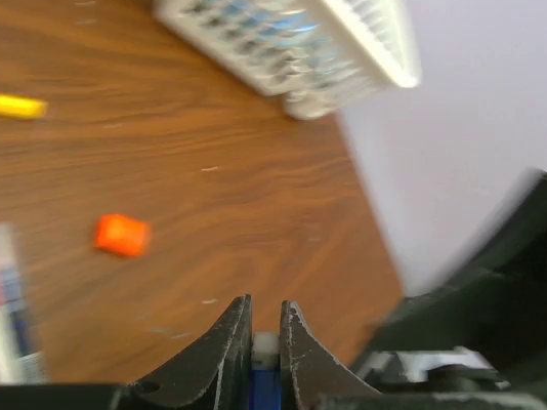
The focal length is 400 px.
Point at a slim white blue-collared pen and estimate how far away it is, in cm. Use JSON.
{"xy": [264, 374], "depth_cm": 13.6}
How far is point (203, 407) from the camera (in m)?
0.059
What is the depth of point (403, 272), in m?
0.786
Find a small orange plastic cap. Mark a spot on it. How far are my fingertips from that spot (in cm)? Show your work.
Where the fingertips would meet: pixel (266, 308), depth: about 14.8 cm
Small orange plastic cap: pixel (123, 236), depth: about 30.3 cm
Forward = object depth - fingertip depth = 30.3 - 14.8 = 15.5 cm
Right of the fingertips: about -11.7 cm
Down from the fingertips: about -2.9 cm
Straight-line distance = sqrt(forward^2 + right^2 + down^2) = sqrt(15.5^2 + (-11.7)^2 + (-2.9)^2) = 19.6 cm
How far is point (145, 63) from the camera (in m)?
0.389
